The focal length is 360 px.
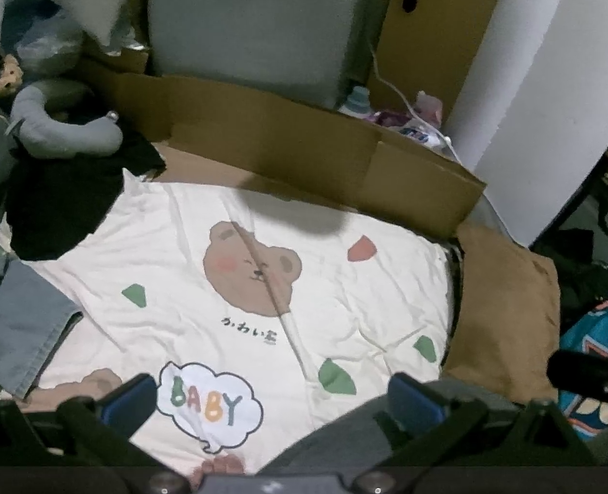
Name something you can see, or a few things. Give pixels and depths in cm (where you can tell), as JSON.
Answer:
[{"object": "dark grey cloth", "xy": [324, 440]}, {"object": "grey neck pillow", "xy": [62, 131], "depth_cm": 59.0}, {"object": "brown pillow", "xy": [503, 310], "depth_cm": 58.4}, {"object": "cream bear-print sheet", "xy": [324, 290], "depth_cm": 66.5}, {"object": "flattened cardboard box", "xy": [299, 145], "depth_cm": 76.2}, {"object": "small doll", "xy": [4, 75], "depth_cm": 53.4}]

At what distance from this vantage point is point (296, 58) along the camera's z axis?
672mm

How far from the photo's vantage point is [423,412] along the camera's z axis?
0.106 m

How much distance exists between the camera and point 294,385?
54.2 centimetres

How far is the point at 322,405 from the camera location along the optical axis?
528mm

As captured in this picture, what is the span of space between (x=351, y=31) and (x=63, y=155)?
637mm

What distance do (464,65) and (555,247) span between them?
1.680 feet

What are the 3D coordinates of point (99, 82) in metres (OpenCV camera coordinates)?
(-0.489, -0.427, 0.723)

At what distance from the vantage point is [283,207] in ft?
2.561

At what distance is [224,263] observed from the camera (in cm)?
66.3

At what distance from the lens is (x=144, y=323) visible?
56.1 cm

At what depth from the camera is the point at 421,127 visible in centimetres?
70.8

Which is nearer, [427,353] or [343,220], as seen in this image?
[427,353]

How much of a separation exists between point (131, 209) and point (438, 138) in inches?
25.81

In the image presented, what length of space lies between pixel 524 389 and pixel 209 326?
58.5 centimetres

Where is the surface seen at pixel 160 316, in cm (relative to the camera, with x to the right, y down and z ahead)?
(-24.5, 11.5, 57.5)

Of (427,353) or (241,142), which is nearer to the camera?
(427,353)

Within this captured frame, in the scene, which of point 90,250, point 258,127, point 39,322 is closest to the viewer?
point 39,322
